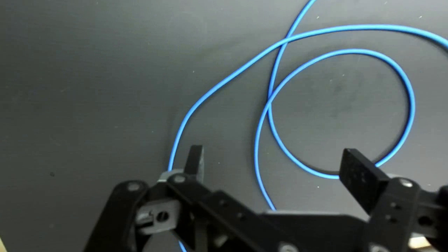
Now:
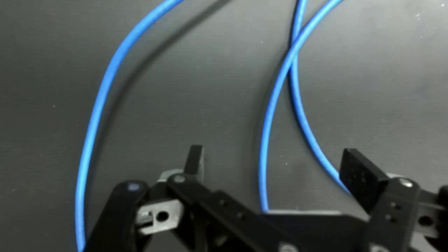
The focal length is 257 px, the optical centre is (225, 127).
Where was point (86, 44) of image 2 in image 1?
[168, 101]
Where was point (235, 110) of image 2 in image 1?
[241, 128]
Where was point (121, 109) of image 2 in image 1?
[186, 130]
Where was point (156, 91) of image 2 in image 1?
[203, 121]
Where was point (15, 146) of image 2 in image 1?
[135, 150]
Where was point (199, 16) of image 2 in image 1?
[223, 85]
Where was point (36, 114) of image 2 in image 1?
[145, 134]
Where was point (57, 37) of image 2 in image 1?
[154, 99]
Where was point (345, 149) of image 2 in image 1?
on the gripper
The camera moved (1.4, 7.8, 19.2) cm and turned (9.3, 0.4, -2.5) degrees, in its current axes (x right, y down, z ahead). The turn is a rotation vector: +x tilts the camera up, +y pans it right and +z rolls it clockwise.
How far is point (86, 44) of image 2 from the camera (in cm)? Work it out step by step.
In image 1: (168, 101)
Lens distortion: small
With the camera's turn undone = (168, 101) rotated by (-9.3, -0.4, 2.5) degrees = (167, 140)
Shift in y = 140 - 44 = 96 px
Pixels from centre = 140 - 127 = 13 px
Depth = (focal length * move down - pixels from centre * move ahead) / shift = (257 * 7.8 - 13 * 19.2) / 96 = (2004.6 - 249.6) / 96 = 1755 / 96 = 18.3 cm
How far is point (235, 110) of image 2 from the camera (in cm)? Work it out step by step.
In image 1: (241, 128)
Lens distortion: small
With the camera's turn undone = (241, 128) rotated by (-9.3, -0.4, 2.5) degrees = (238, 171)
Shift in y = 171 - 110 = 61 px
Pixels from centre = 171 - 127 = 44 px
Depth = (focal length * move down - pixels from centre * move ahead) / shift = (257 * 7.8 - 44 * 19.2) / 61 = (2004.6 - 844.8) / 61 = 1159.8 / 61 = 19.0 cm
